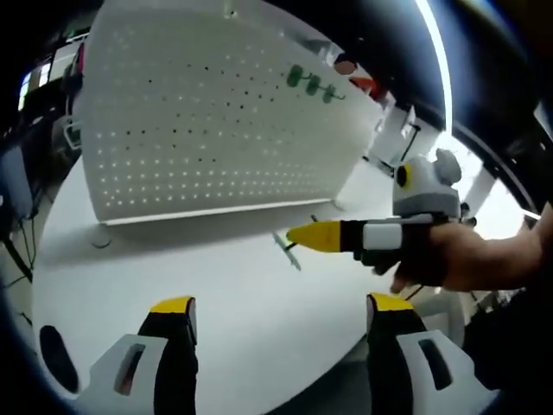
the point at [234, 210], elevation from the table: 0.0 inches.
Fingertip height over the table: 6.4 inches.
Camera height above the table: 10.7 inches.
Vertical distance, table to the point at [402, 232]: 8.9 inches.
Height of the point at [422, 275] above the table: 7.5 inches.
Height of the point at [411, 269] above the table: 7.6 inches.
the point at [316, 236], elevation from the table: 7.3 inches.
